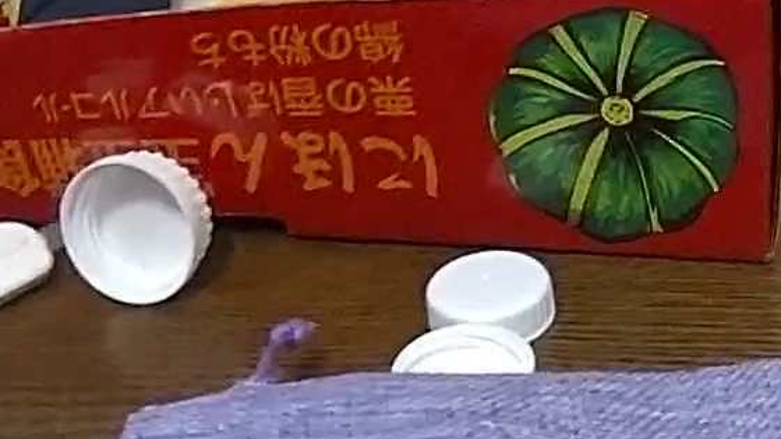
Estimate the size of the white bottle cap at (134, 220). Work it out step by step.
True size ≈ 4.2 cm
Endpoints: (103, 157), (172, 296)
Size in the image = sqrt((172 - 103)^2 + (296 - 157)^2) = 155 px
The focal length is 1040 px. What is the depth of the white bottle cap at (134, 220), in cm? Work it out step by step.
Depth = focal length * true size / size in the image = 1040 * 4.2 / 155 = 28.2 cm
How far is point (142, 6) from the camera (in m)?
0.331
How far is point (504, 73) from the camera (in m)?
0.236
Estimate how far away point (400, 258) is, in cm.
27.4
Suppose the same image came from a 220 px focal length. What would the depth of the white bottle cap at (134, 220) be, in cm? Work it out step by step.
Depth = focal length * true size / size in the image = 220 * 4.2 / 155 = 6.0 cm
